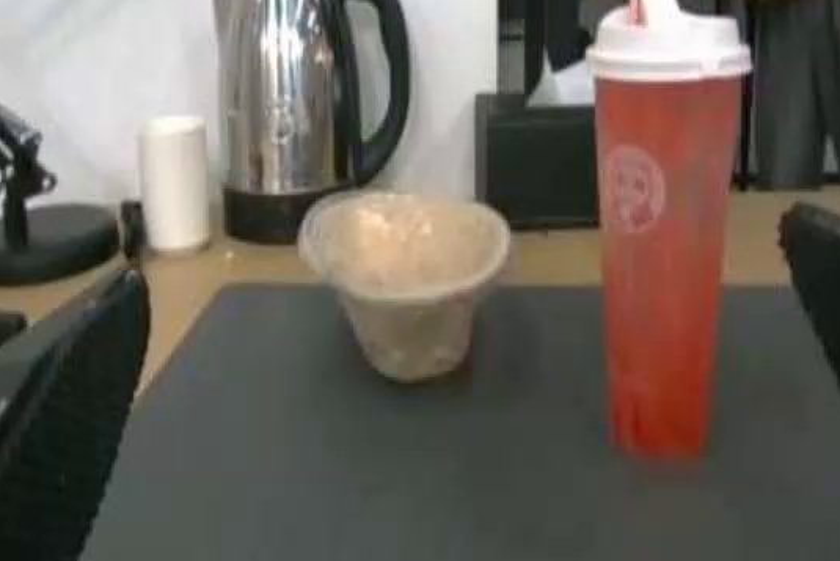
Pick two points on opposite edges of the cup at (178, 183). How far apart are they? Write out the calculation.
Physical span: about 6.6 cm
Edge pixels: (140, 185), (208, 183)
Span in pixels = sqrt((208 - 140)^2 + (185 - 183)^2) = 68 px
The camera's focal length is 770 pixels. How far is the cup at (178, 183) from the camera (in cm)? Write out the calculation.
Depth = focal length * physical span / span in pixels = 770 * 6.6 / 68 = 74.7 cm
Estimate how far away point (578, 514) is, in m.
0.404
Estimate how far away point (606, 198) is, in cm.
43.6
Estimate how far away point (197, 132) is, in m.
0.775
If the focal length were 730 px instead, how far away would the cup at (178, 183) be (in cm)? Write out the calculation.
Depth = focal length * physical span / span in pixels = 730 * 6.6 / 68 = 70.9 cm
